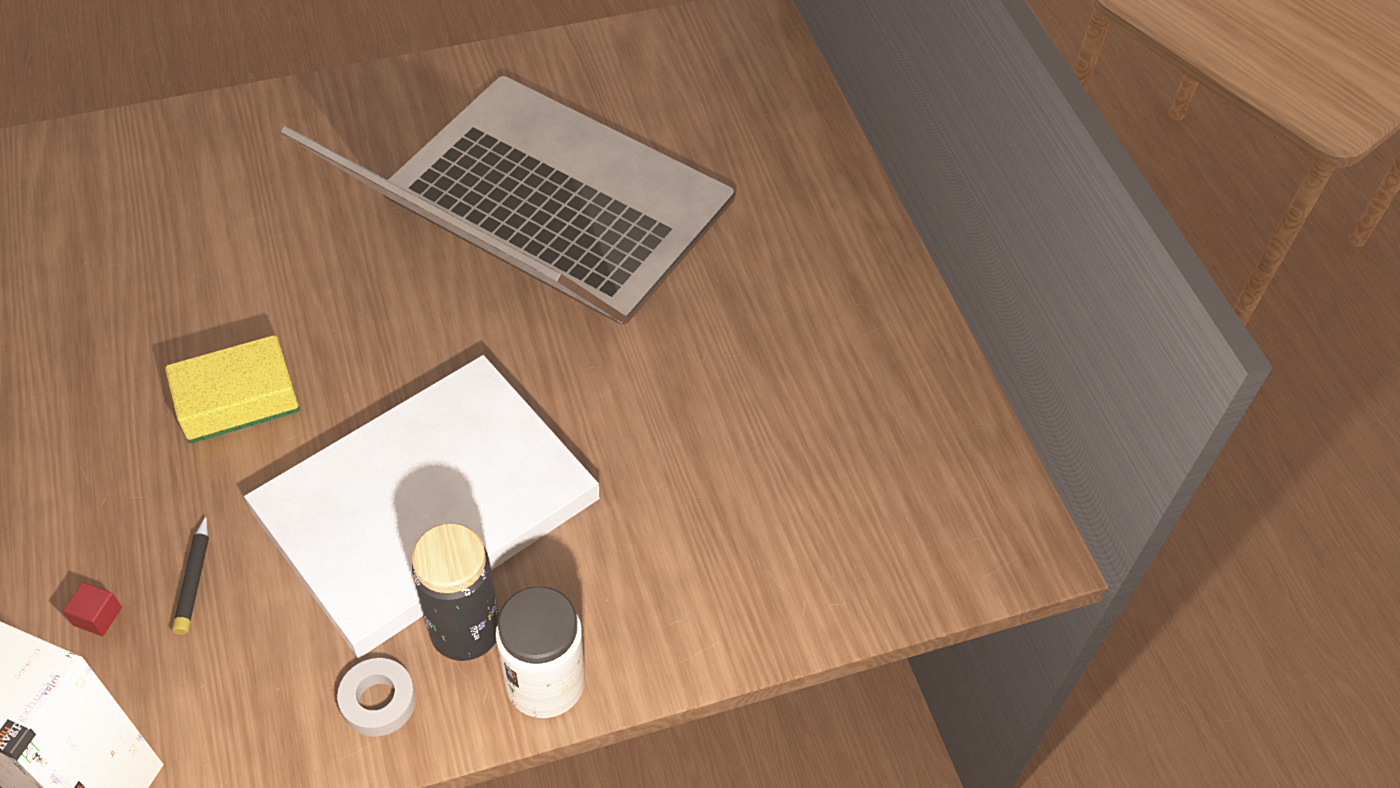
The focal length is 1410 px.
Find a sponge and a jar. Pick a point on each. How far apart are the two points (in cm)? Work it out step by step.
Sponge: pixel (231, 389), depth ≈ 131.3 cm
Jar: pixel (541, 651), depth ≈ 108.8 cm
Gap in the image plane ≈ 37.3 cm
Depth gap = 131.3 - 108.8 = 22.5 cm
Distance = √(gap in the image plane² + depth gap²) = √(37.3² + 22.5²) = 43.6 cm
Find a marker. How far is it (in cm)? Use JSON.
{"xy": [191, 580], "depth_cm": 122.9}
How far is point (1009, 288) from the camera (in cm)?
132.5
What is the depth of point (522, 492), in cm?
127.4
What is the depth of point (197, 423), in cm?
130.4
